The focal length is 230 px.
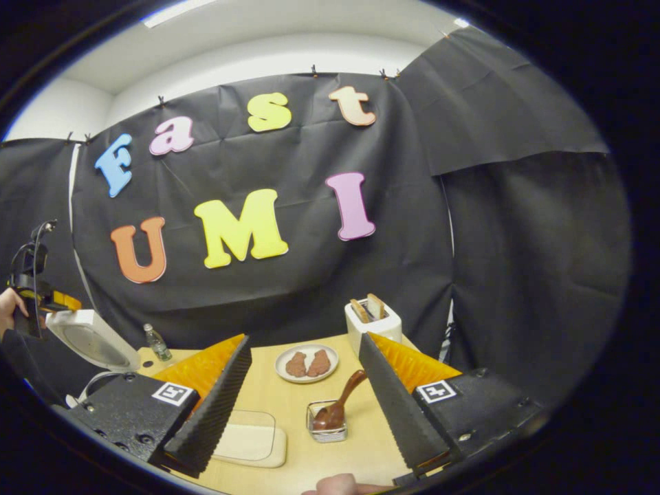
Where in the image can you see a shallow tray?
(249, 444)

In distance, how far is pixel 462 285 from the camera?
35.82 inches

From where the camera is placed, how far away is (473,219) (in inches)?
31.46

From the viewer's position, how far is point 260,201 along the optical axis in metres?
0.85

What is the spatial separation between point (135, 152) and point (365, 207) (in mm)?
1126

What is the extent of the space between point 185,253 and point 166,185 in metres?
0.36

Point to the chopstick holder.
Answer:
(327, 431)

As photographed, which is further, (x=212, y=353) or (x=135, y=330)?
(x=135, y=330)

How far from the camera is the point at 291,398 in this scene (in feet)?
1.47

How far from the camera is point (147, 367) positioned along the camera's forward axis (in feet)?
1.69

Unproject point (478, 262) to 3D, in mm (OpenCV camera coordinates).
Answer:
(652, 69, 797)

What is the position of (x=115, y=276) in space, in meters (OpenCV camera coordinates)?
(-0.964, 0.143, 0.631)

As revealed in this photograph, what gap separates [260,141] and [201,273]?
695 mm

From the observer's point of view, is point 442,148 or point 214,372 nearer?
point 214,372

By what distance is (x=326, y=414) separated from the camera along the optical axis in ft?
1.01

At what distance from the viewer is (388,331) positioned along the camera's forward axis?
0.51 m

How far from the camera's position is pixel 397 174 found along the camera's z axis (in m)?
0.92

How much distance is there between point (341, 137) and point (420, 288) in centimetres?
85.0
